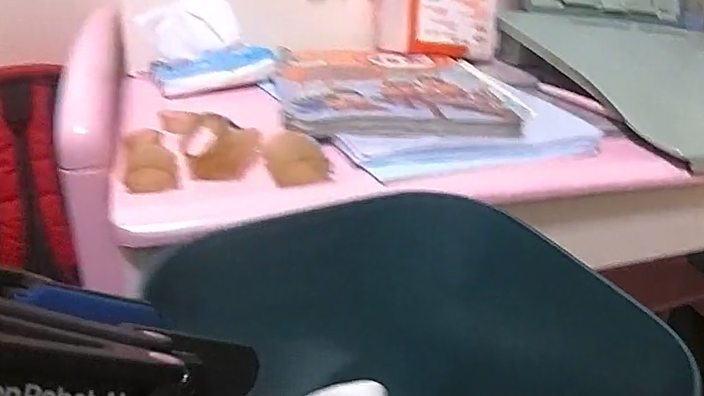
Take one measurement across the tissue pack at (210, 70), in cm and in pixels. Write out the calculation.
Physical span ≈ 12.6 cm
Opposite edges: (152, 81), (279, 58)
Apparent span = √((279 - 152)² + (81 - 58)²) = 129 px
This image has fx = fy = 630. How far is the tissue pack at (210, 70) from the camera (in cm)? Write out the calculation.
Distance from the camera = focal length · physical span / apparent span = 630 · 12.6 / 129 = 61.5 cm
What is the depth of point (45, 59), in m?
0.787
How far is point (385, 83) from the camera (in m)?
0.533
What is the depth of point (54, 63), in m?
0.795
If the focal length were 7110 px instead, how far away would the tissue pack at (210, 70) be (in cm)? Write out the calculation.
Distance from the camera = focal length · physical span / apparent span = 7110 · 12.6 / 129 = 694.5 cm
